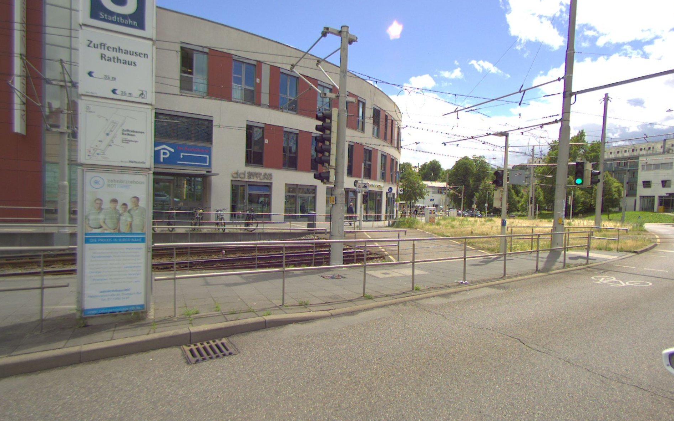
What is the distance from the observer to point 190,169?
2065 centimetres

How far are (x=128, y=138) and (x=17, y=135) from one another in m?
18.8

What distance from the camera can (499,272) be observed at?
8.16 metres

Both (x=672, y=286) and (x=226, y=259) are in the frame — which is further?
(x=226, y=259)

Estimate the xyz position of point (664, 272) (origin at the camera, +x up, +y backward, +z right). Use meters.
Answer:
(-1.48, -8.63, 8.08)

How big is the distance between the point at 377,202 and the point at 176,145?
2078cm

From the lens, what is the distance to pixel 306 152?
27.0 m

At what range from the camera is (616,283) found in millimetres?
7353

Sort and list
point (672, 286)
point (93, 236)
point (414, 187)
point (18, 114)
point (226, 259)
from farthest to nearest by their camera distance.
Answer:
point (414, 187), point (18, 114), point (226, 259), point (672, 286), point (93, 236)

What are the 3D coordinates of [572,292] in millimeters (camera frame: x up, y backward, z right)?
(-1476, -6529, 4402)

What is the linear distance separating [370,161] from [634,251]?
2326 cm

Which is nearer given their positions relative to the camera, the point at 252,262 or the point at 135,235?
the point at 135,235

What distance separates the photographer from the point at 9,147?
678 inches

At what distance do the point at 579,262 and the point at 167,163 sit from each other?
21.0 meters

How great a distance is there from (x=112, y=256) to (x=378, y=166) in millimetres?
32470

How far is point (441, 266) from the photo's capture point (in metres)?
9.21

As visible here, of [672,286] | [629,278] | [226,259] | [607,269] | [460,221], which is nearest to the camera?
[672,286]

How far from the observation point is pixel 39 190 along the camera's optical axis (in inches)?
704

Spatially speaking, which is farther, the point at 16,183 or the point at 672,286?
the point at 16,183

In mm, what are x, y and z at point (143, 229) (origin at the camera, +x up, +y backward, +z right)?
(-216, -4304, -2359)

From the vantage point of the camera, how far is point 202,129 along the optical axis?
73.3 ft

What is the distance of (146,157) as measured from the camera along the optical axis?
4298mm

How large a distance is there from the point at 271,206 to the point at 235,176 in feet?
10.7
